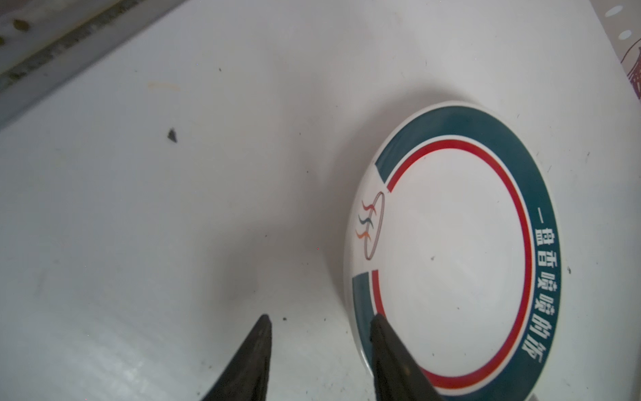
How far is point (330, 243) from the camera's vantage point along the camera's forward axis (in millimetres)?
125

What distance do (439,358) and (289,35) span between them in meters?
0.198

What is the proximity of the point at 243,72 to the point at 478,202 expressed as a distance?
176mm

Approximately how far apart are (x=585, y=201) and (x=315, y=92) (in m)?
0.284

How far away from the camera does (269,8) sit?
4.72 inches

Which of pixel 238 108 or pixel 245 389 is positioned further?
pixel 238 108

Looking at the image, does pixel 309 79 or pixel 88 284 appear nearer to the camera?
pixel 88 284

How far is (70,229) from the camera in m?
0.087

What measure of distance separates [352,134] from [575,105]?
0.855 feet

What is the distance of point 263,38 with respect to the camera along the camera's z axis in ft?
0.386

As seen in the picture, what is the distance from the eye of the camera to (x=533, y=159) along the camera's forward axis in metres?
0.169

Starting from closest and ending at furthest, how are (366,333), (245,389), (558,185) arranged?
(245,389) → (366,333) → (558,185)

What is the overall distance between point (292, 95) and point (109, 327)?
12.4 cm

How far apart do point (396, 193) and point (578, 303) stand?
0.720 ft

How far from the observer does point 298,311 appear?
0.383 ft

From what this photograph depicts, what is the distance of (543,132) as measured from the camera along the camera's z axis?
205 millimetres

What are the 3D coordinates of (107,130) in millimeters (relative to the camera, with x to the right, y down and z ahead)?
(-87, -27, 93)

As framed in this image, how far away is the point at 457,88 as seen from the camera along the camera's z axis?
16.9cm

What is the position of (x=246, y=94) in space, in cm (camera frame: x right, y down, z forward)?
(-3.7, -4.9, 11.3)

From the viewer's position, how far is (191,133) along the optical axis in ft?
0.340

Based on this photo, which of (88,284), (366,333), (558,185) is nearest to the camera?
(88,284)

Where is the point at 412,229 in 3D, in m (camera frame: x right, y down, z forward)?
(0.058, 0.017, 0.145)

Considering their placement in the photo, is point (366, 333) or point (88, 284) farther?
point (366, 333)
